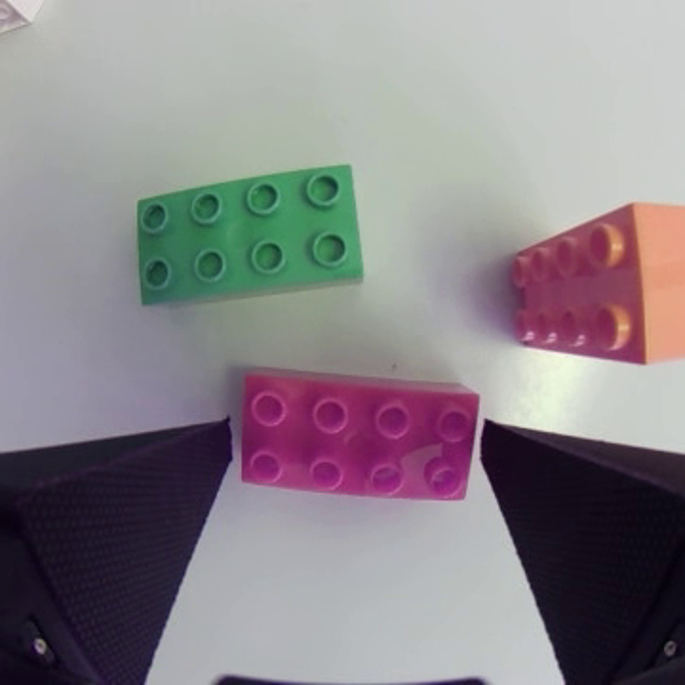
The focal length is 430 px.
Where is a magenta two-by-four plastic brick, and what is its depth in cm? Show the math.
Position in the image: (347, 434)
Edges: (245, 426), (470, 445)
Size in the image = sqrt((470 - 245)^2 + (445 - 426)^2) = 226 px
Physical size ≈ 6.1 cm
Depth = focal length * physical size / size in the image = 430 * 6.1 / 226 = 11.6 cm
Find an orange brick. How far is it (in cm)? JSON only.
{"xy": [609, 282], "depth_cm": 7.8}
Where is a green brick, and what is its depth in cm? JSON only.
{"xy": [254, 236], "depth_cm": 11.1}
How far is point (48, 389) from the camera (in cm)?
12.9
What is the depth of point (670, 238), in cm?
6.8
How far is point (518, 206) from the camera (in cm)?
13.1
